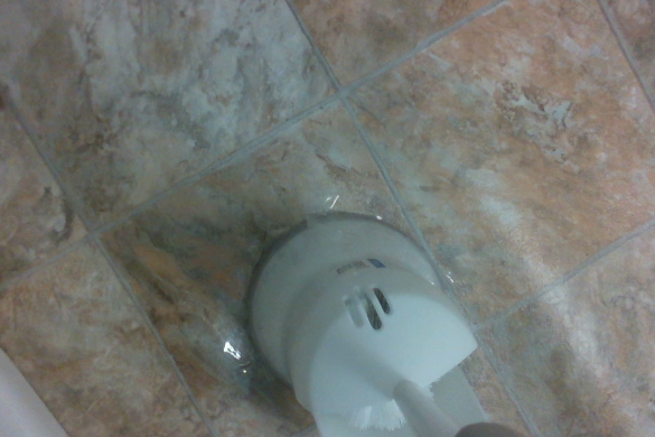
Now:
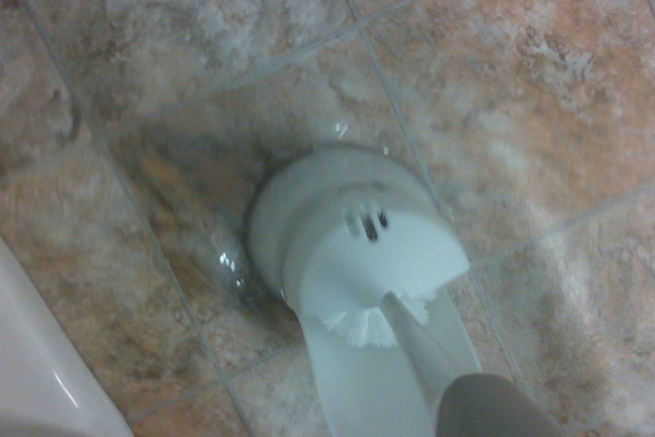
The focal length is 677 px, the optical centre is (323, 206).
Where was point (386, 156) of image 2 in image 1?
[380, 222]
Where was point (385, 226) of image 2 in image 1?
[388, 311]
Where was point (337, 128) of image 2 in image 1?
[328, 198]
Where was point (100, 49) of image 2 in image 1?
[88, 142]
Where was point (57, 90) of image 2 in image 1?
[48, 187]
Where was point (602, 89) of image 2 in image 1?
[585, 135]
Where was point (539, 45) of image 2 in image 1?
[517, 98]
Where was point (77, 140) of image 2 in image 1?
[71, 237]
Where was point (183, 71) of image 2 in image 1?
[171, 157]
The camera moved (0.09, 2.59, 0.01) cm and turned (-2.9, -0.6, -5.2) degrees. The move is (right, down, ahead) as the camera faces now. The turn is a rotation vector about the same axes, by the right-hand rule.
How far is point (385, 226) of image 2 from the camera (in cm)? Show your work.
Same point in image 1: (388, 311)
Lens distortion: small
Without the rotation = (388, 311) rotated by (2.9, 0.6, 5.2) degrees = (387, 282)
Shift in y = 282 - 226 = 56 px
Pixels from centre = 282 - 206 = 76 px
Depth = (focal length * move down - pixels from centre * move ahead) / shift = (677 * 2.59 - 76 * 0.01) / 56 = (1753.43 - 0.76) / 56 = 1752.67 / 56 = 31.3 cm
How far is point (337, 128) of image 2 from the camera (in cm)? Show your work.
Same point in image 1: (328, 198)
Lens distortion: small
Without the rotation = (328, 198) rotated by (2.9, 0.6, 5.2) degrees = (337, 165)
Shift in y = 165 - 128 = 37 px
Pixels from centre = 165 - 206 = -41 px
Depth = (focal length * move down - pixels from centre * move ahead) / shift = (677 * 2.59 - (-41) * 0.01) / 37 = (1753.43 - (-0.41)) / 37 = 1753.84 / 37 = 47.4 cm
